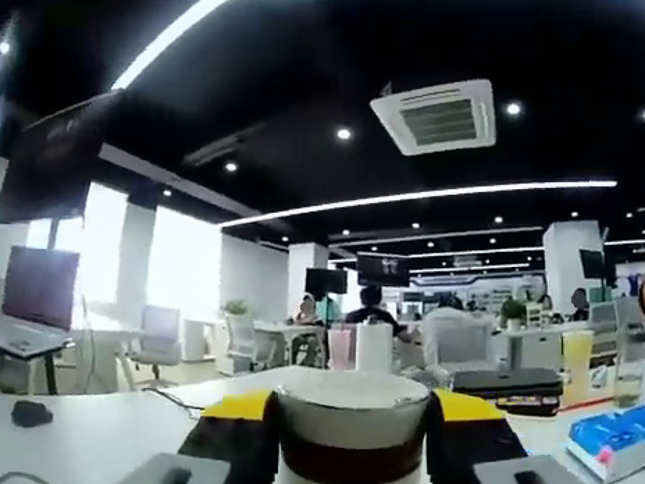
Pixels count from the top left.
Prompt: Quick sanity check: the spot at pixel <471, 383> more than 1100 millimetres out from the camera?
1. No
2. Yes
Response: 1. No

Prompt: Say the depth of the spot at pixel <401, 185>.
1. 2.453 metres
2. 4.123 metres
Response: 2. 4.123 metres

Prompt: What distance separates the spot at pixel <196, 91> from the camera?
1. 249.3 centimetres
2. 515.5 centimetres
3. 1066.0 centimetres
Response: 1. 249.3 centimetres

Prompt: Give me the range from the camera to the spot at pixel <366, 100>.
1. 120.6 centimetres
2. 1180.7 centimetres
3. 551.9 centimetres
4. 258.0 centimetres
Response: 4. 258.0 centimetres

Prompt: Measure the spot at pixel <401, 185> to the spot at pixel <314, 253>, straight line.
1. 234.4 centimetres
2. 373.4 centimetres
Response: 1. 234.4 centimetres

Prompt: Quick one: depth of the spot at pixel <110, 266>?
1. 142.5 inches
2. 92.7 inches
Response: 1. 142.5 inches

